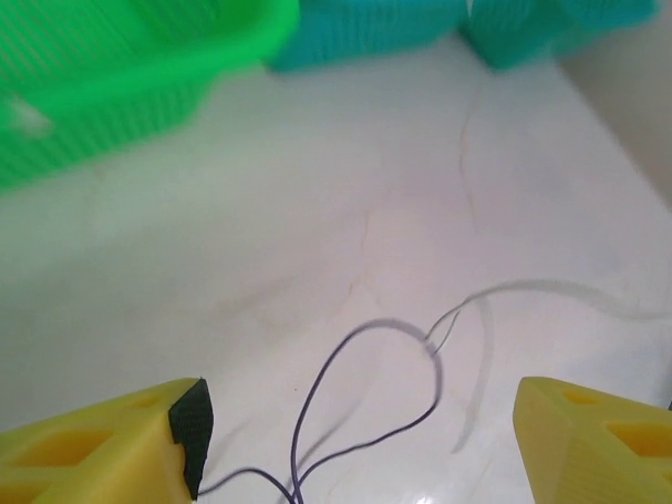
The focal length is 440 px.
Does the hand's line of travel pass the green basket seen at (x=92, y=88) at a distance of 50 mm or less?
no
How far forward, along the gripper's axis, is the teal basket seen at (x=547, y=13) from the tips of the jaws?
37 cm
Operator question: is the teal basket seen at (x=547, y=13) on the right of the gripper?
yes
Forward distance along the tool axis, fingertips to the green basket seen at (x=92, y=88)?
8 cm
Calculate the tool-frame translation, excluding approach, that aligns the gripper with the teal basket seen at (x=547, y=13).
17 cm right; 9 cm up
